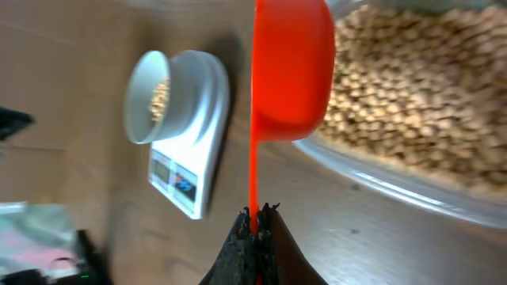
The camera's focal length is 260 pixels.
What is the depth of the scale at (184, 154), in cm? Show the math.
True size ≈ 23.1 cm
Opposite edges: (181, 53), (196, 218)
Apparent size = sqrt((196 - 181)^2 + (218 - 53)^2) = 166 px
Distance = focal length * true size / apparent size = 260 * 23.1 / 166 = 36.2 cm
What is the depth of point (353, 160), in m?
0.155
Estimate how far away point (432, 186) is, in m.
0.124
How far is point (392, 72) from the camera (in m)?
0.160
